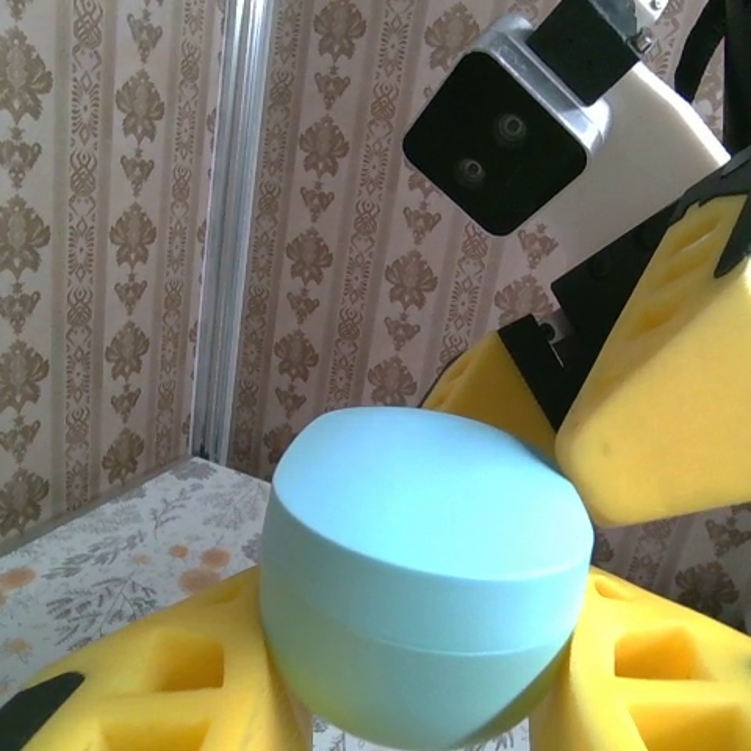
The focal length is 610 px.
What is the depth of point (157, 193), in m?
0.695
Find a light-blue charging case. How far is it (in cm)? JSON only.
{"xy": [426, 546], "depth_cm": 5.9}
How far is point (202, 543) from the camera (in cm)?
65.2
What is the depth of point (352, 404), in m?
0.809
